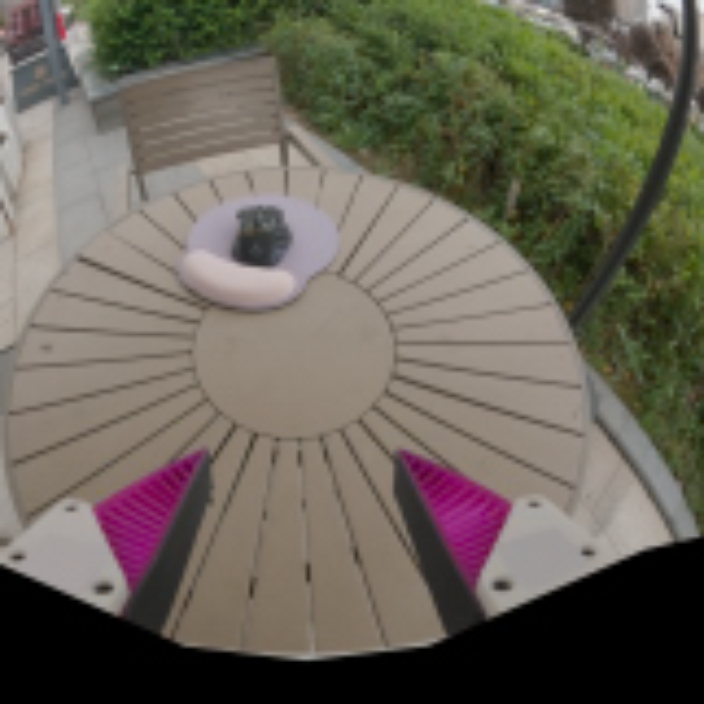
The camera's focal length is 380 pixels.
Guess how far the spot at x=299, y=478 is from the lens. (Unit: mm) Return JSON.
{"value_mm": 381}
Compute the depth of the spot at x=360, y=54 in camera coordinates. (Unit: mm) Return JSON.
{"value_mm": 1957}
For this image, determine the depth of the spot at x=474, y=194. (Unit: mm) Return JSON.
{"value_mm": 1749}
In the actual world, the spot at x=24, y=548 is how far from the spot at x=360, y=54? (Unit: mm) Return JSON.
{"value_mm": 2755}
